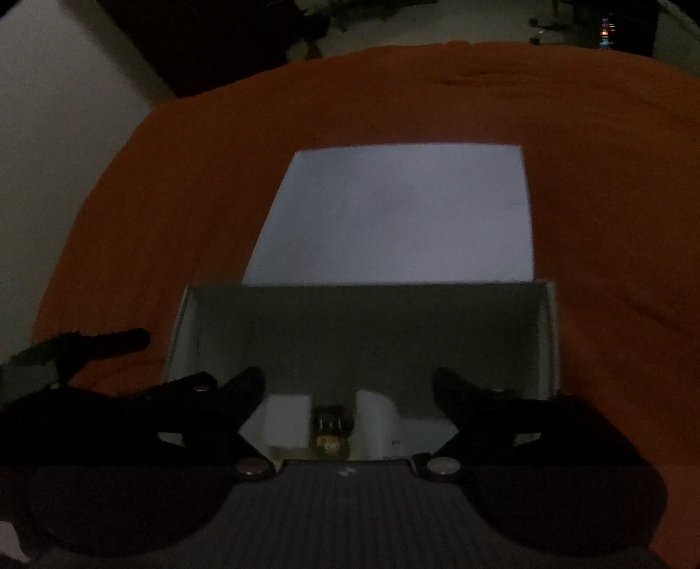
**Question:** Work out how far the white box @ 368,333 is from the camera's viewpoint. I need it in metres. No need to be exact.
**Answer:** 0.38m.

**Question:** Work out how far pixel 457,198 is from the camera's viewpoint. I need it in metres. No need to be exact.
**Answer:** 0.39m.

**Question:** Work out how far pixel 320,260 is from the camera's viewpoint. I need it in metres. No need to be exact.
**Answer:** 0.41m.

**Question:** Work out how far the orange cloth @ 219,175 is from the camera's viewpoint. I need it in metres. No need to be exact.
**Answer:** 0.59m.

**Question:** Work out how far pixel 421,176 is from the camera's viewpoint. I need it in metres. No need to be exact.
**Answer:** 0.42m.

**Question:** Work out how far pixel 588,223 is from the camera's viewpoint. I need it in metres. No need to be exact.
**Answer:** 0.36m.

